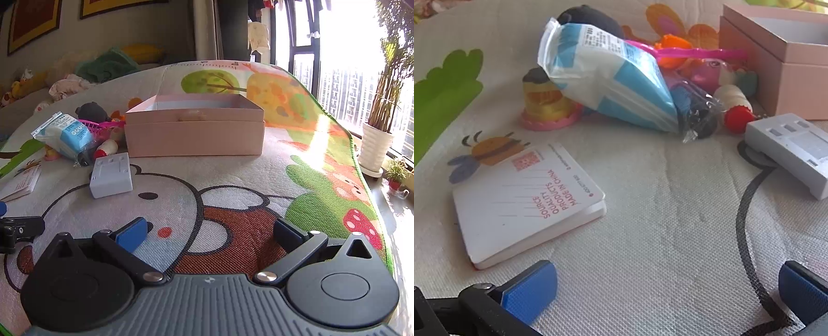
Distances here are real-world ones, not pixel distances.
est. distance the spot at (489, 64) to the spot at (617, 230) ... 14 in.
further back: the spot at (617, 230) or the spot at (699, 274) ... The spot at (617, 230).
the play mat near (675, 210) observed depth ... 7 in.
